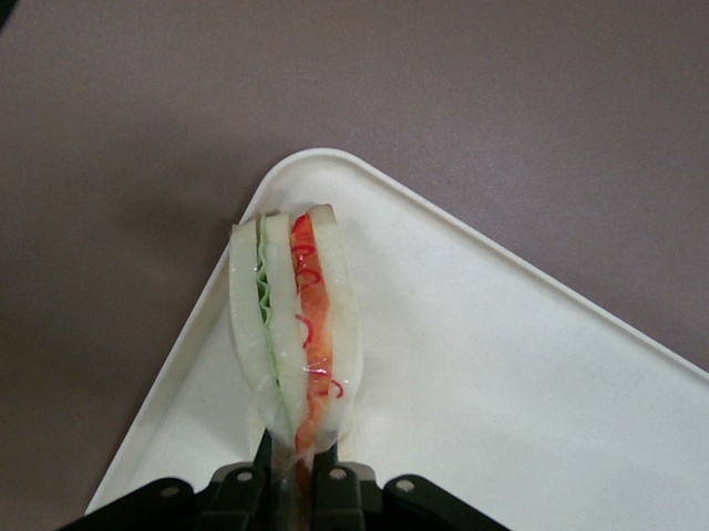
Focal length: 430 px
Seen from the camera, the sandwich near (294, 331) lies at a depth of 14.7 cm.
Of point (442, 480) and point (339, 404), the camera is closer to point (339, 404).
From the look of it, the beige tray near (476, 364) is 23.0 cm from the camera.
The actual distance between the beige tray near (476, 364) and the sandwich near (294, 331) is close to 12.3 cm.
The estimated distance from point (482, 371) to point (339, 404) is 11.7 cm.
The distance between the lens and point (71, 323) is 22.3 cm.
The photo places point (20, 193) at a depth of 21.0 cm.
